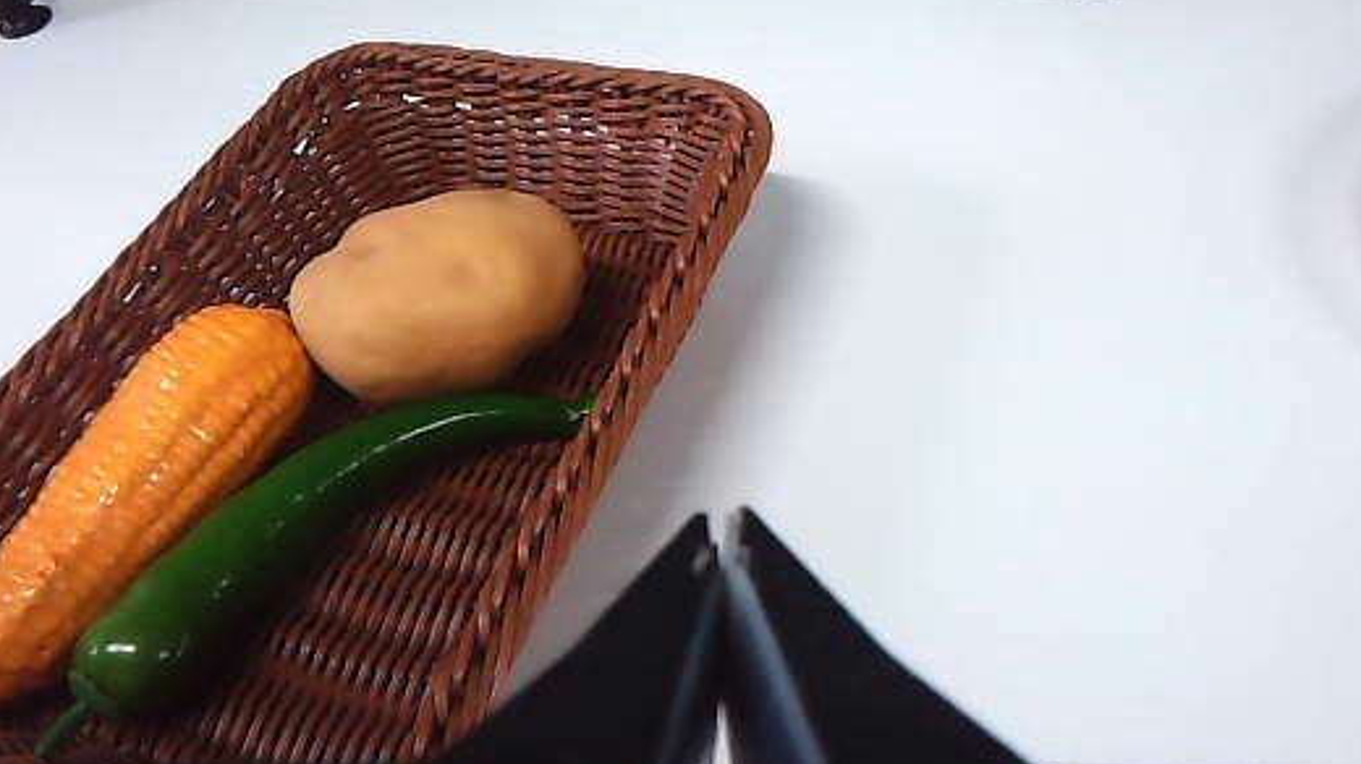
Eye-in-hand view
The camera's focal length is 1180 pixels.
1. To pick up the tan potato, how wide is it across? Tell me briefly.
It measures about 0.061 metres.
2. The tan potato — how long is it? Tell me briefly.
Roughly 0.090 metres at its longest.
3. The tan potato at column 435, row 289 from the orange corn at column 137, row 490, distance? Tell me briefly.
roughly 0.099 metres
